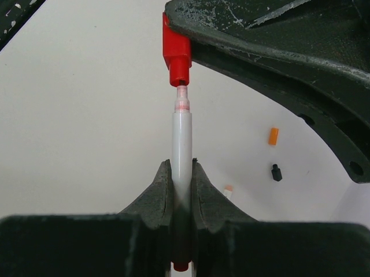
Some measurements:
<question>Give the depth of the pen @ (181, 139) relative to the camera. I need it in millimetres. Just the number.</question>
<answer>114</answer>
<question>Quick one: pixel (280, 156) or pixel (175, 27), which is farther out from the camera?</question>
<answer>pixel (280, 156)</answer>
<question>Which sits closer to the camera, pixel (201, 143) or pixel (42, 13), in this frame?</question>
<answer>pixel (42, 13)</answer>
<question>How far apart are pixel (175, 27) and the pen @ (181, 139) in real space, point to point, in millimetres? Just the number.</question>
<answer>49</answer>
